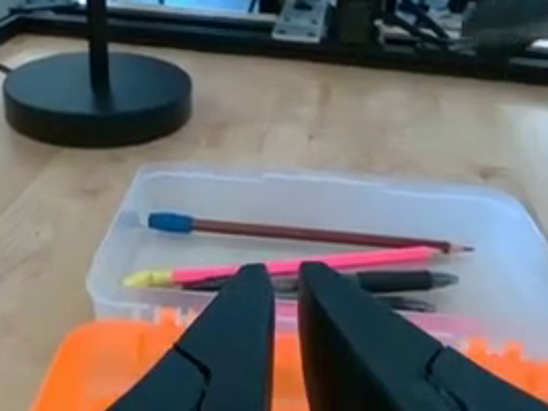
Is the spot at (138, 60) less than 100cm away from where the picture was taken? Write 1 for yes and 0 for no. -> 1
Hey, which is nearer the camera, the spot at (154, 389) or the spot at (13, 259)? -> spot at (154, 389)
Order the spot at (19, 21) and the spot at (271, 157) by distance to the camera: which is closest? -> spot at (271, 157)
Along the viewing direction, how far away is the spot at (323, 395)? (Unit: cm) Leave out the unit. -> 9.3
Find the distance between the spot at (468, 362) and the camera. (Unit: cm) Leave out the unit. -> 7.3
Q: distance between the spot at (138, 60) and the spot at (271, 157)? (Unit: cm) Leave out the unit. -> 17.5
